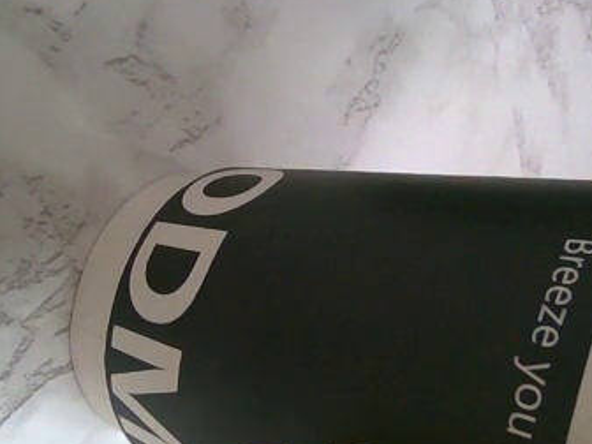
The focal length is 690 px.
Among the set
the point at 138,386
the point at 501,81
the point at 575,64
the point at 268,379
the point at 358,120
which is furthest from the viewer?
the point at 575,64

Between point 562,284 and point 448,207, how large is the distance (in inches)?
0.95

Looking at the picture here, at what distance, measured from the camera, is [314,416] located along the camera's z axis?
0.095 m

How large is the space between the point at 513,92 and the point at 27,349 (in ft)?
0.887

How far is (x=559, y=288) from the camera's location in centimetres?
8.4

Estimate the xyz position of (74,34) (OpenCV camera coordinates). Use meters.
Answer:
(-0.039, -0.033, 0.123)

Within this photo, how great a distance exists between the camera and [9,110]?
11.5 cm

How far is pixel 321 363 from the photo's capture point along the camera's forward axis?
0.317ft

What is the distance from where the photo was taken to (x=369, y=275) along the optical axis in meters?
0.099

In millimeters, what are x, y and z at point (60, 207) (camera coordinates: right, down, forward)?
(-43, -3, 126)

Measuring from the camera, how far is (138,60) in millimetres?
136

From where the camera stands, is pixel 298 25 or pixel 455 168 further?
pixel 455 168

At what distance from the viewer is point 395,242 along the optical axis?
0.330 feet

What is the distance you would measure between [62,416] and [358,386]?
2.77 inches

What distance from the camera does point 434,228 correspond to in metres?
0.100

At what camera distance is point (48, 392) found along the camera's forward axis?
0.426ft

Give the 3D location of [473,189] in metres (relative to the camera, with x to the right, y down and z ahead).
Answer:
(0.027, -0.005, 0.107)

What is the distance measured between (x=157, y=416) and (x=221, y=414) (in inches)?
0.72

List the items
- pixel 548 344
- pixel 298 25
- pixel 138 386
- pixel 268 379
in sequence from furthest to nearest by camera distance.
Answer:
1. pixel 298 25
2. pixel 138 386
3. pixel 268 379
4. pixel 548 344

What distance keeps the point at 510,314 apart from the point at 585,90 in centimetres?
42.0

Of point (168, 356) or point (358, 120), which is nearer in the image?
point (168, 356)

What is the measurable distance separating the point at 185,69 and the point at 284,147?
0.042 m

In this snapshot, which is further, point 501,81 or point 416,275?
point 501,81
